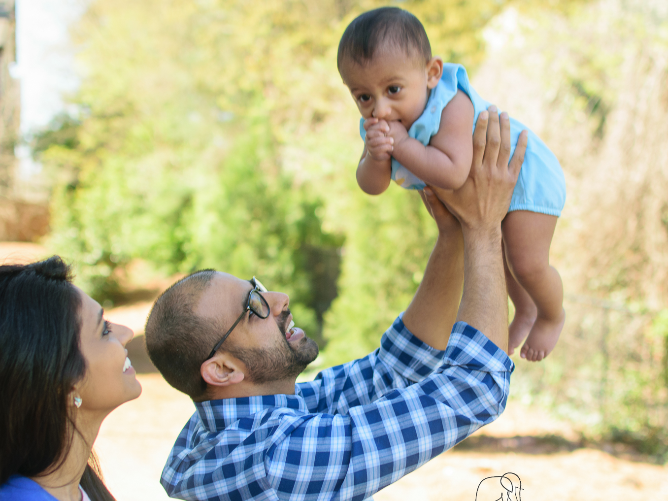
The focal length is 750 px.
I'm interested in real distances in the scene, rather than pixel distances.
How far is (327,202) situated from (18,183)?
868 inches

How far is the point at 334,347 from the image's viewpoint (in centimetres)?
979

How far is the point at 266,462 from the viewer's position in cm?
169

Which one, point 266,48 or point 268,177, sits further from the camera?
point 266,48

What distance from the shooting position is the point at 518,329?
2.49 metres

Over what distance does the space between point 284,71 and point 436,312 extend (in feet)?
52.7

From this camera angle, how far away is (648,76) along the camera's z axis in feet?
30.4

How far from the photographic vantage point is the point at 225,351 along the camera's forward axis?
192 cm

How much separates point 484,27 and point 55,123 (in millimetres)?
18018

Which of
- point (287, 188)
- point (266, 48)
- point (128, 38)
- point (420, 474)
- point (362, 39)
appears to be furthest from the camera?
point (128, 38)

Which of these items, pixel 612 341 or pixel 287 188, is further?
pixel 287 188

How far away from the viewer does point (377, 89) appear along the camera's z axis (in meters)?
2.14

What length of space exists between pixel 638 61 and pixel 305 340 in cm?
868

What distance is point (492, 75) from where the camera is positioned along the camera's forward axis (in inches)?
449

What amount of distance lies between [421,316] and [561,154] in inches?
337

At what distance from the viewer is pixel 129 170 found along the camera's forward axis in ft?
73.9

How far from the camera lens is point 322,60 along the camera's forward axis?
16.7 m

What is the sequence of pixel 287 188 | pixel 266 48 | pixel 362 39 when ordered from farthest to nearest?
1. pixel 266 48
2. pixel 287 188
3. pixel 362 39

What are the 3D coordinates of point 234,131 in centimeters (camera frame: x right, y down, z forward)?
(-271, -324, 2069)

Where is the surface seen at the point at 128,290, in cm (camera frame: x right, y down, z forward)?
(-643, 125, 2354)

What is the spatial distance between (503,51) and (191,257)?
10.8 meters

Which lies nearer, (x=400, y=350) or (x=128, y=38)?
(x=400, y=350)

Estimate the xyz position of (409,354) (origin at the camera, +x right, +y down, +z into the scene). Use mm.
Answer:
(224, 312, 2225)
